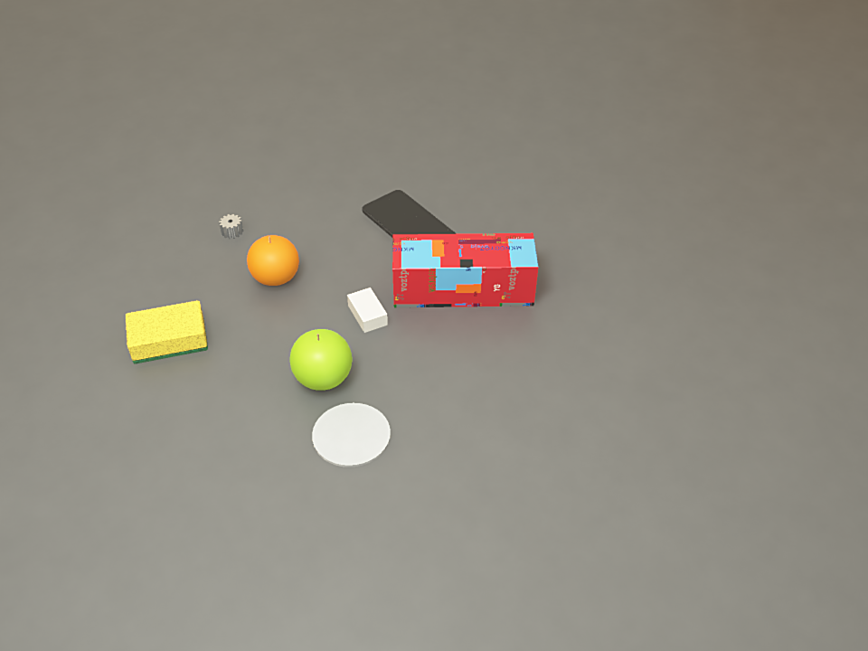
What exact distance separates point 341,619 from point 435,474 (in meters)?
0.209

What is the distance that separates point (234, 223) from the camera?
138.5 cm

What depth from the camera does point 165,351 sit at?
121.4 centimetres

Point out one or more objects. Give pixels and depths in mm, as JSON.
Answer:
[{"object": "sponge", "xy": [165, 332], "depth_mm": 1208}, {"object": "coaster", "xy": [351, 435], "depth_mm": 1132}]

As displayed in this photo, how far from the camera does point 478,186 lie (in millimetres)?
1485

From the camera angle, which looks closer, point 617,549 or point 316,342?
point 617,549

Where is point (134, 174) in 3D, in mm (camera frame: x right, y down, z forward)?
(-486, -244, 1503)

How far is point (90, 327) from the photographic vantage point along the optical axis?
126.3 centimetres

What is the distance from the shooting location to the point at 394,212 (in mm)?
1425

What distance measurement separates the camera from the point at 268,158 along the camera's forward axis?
153.5 centimetres

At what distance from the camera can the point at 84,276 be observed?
1335 mm

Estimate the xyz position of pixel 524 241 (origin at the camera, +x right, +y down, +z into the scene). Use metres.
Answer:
(0.125, -0.115, 1.277)

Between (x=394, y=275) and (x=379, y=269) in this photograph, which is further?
(x=379, y=269)

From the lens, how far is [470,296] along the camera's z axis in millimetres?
1278

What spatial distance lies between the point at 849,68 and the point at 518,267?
927 millimetres

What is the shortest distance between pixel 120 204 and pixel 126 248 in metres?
0.108

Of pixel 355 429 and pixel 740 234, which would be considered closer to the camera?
pixel 355 429

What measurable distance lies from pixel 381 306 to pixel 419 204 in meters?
0.244
